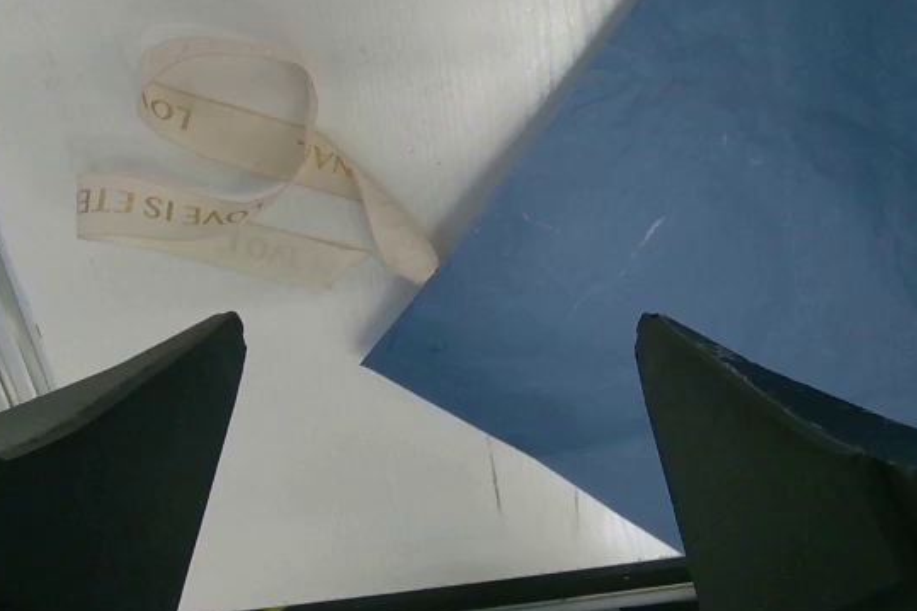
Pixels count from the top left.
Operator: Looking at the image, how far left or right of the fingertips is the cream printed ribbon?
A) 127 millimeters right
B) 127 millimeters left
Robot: B) 127 millimeters left
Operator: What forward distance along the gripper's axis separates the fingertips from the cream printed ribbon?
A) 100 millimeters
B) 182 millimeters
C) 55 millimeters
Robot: A) 100 millimeters
